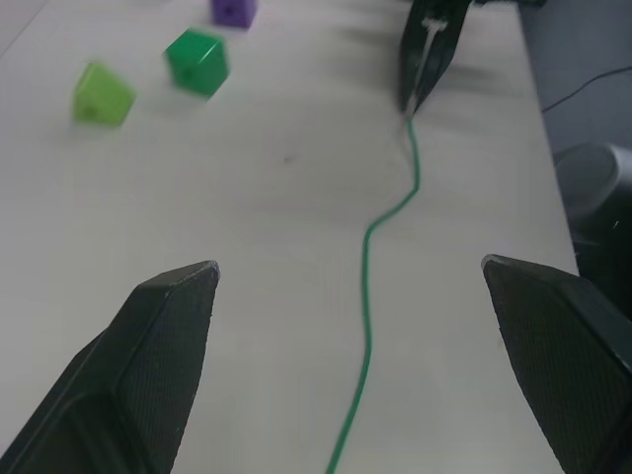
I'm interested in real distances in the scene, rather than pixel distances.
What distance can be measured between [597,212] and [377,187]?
23.9cm

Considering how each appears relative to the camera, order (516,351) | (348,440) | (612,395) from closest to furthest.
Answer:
(612,395), (516,351), (348,440)

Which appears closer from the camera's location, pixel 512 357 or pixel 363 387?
pixel 512 357

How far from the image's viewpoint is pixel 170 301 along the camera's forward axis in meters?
0.072

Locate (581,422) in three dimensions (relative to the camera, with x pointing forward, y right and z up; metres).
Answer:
(0.063, 0.043, -0.030)

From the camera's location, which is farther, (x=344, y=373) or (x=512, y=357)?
(x=344, y=373)

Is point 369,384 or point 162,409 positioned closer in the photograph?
point 162,409

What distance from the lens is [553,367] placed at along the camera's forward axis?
70 mm

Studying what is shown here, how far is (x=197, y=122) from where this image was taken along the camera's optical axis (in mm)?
267

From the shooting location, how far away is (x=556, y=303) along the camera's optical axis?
7.1cm

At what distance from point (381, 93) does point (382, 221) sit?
0.352 ft

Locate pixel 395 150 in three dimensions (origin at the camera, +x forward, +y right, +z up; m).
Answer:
(0.252, 0.051, 0.056)

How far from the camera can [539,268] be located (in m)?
0.084

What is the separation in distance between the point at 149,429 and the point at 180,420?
1.2cm

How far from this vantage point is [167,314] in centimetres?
7.0

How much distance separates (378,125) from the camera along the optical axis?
0.859 feet

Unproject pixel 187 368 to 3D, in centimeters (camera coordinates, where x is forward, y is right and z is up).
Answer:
(7.7, -2.6, -2.6)

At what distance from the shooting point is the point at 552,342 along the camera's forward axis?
71 millimetres

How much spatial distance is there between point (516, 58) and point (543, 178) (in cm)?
11.8

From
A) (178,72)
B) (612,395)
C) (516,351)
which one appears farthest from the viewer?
(178,72)

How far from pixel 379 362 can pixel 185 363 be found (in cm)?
12.8

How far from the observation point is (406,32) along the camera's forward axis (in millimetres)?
248

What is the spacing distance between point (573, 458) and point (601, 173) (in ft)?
1.216
